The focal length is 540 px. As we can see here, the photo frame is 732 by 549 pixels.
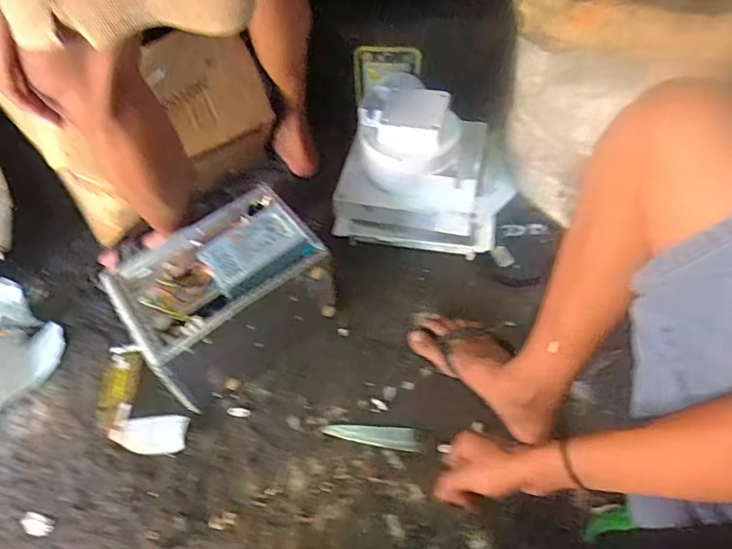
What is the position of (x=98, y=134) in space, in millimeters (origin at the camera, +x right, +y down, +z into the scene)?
(-302, -158, 579)

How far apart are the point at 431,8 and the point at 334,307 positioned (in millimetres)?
510

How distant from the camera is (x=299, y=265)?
743 millimetres

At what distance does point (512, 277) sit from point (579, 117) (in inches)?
11.04

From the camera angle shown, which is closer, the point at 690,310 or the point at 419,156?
the point at 690,310

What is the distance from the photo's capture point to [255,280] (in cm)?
76.5

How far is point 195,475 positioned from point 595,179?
660 millimetres

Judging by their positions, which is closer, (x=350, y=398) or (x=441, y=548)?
(x=441, y=548)

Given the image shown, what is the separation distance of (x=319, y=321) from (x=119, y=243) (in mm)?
409

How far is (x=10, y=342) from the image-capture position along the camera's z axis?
0.860 metres

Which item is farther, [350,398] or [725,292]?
[350,398]

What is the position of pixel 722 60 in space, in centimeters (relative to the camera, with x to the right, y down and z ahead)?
(36.8, -22.3, 59.2)

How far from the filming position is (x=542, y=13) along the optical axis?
0.614 meters

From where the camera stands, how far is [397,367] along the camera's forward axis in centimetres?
86.7

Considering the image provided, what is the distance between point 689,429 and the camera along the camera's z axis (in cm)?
48.2

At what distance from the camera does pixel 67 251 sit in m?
0.973

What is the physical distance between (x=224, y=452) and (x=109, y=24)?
604mm

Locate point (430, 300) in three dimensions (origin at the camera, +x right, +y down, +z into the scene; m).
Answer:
(0.108, 0.044, 0.931)

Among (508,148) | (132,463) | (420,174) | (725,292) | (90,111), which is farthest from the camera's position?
(508,148)

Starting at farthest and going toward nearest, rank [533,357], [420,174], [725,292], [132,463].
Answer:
1. [420,174]
2. [132,463]
3. [533,357]
4. [725,292]

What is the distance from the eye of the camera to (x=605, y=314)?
647mm

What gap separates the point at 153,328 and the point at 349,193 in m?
0.405

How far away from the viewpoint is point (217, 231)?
2.593 feet
